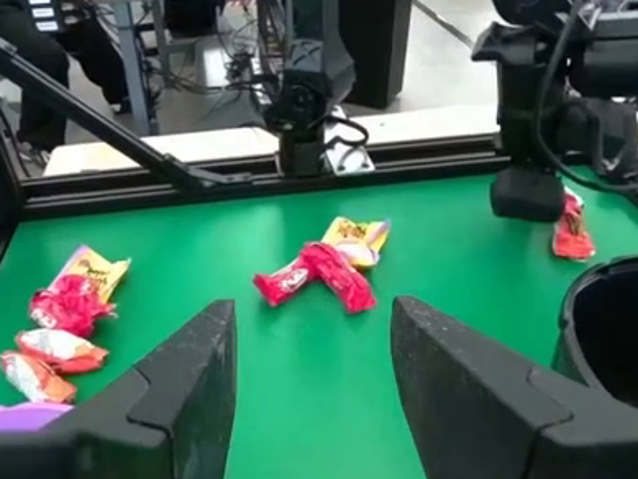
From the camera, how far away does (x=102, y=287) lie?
49.6 centimetres

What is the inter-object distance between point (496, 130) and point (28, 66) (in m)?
0.595

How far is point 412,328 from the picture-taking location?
0.094 meters

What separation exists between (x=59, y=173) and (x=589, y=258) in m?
0.645

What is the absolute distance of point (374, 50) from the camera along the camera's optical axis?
8.493ft

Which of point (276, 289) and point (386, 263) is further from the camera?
point (386, 263)

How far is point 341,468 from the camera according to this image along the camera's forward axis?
0.381 metres

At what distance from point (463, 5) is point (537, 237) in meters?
3.929

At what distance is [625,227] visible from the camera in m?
0.613

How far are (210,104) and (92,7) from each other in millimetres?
845

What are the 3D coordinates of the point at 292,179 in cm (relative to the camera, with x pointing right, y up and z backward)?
(-3.4, 7.4, -65.6)

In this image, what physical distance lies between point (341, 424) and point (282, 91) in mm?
356

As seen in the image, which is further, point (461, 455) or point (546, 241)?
point (546, 241)

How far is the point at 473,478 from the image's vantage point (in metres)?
0.076

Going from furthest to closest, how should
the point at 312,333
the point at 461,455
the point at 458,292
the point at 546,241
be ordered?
the point at 546,241 > the point at 458,292 > the point at 312,333 > the point at 461,455

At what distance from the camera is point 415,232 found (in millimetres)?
599

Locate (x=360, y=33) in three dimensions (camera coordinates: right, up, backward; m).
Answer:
(0.189, 0.987, -2.580)

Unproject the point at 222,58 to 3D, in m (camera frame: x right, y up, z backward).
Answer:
(-0.549, 1.021, -2.948)

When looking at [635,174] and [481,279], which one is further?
[635,174]

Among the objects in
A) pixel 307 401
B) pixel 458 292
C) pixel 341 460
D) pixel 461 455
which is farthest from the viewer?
pixel 458 292

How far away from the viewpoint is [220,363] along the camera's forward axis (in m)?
0.087

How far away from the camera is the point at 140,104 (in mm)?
1924

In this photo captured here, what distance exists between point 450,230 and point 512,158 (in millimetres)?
99
